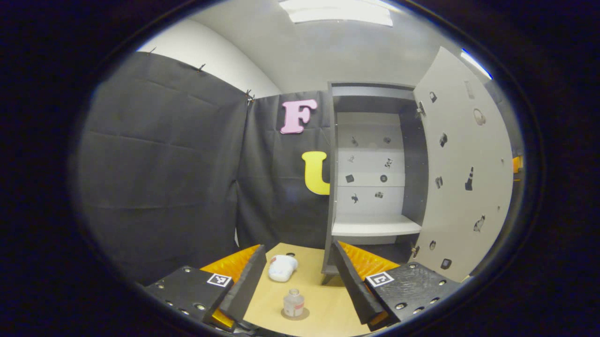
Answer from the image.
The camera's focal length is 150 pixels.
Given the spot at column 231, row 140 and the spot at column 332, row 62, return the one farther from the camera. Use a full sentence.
Measured from the camera, the farther of the spot at column 231, row 140 and the spot at column 332, row 62 is the spot at column 332, row 62.
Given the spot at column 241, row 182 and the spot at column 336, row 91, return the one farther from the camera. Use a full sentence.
Measured from the camera, the farther of the spot at column 241, row 182 and the spot at column 336, row 91 is the spot at column 241, row 182.
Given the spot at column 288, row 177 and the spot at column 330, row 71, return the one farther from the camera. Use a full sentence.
Measured from the camera, the farther of the spot at column 288, row 177 and the spot at column 330, row 71 is the spot at column 330, row 71.
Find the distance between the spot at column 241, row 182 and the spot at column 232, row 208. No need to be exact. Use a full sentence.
Between the spot at column 241, row 182 and the spot at column 232, row 208, the distance is 24 centimetres.
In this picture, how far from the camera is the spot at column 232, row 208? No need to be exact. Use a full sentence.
From where the picture was taken, the spot at column 232, row 208 is about 100 centimetres away.
